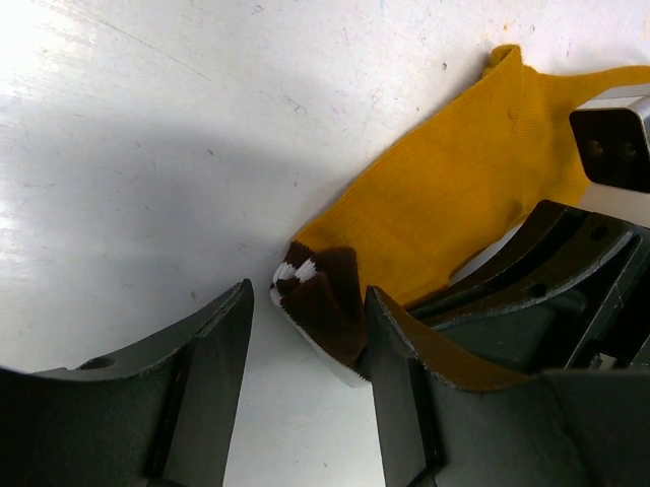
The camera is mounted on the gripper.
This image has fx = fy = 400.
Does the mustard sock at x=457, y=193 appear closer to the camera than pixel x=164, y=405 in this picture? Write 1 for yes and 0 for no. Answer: 0
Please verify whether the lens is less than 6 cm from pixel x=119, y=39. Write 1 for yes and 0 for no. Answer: 0
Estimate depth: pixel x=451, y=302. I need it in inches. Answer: That's 7.1 in.
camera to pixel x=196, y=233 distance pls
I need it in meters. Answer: 0.137 m.
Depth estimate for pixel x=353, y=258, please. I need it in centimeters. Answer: About 16.1 cm.
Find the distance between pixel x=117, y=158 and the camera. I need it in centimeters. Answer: It's roughly 11.7 cm from the lens.
